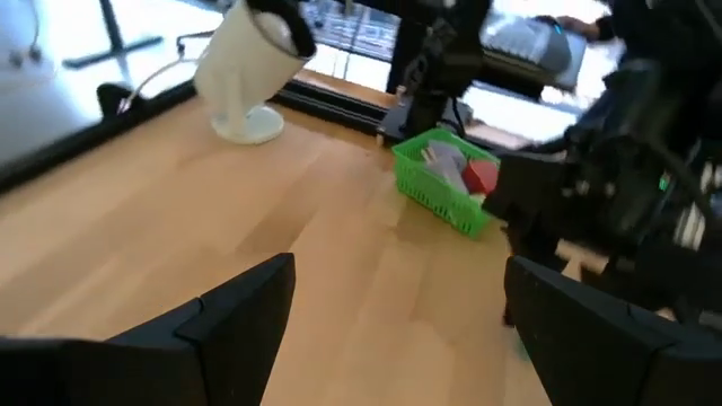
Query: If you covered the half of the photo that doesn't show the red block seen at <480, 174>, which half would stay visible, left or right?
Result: Right.
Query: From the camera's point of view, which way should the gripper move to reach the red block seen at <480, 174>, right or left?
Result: Right.
